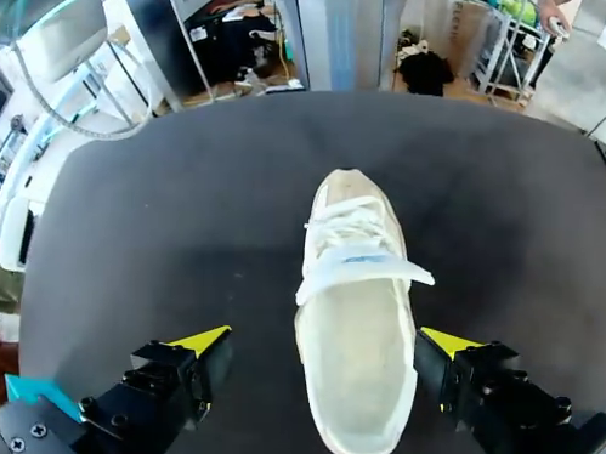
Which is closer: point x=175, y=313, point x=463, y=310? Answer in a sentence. Point x=463, y=310 is nearer.
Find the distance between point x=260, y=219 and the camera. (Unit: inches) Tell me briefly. Maybe 13 in.
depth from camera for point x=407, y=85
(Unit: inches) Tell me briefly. 58 in, roughly.
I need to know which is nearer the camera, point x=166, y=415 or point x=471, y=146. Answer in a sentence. Point x=166, y=415 is nearer.
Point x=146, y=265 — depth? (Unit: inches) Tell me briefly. Close to 13 in.
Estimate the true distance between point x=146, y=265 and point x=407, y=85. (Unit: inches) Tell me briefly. About 72 in.
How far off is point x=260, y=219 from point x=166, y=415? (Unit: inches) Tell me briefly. Looks like 12 in.
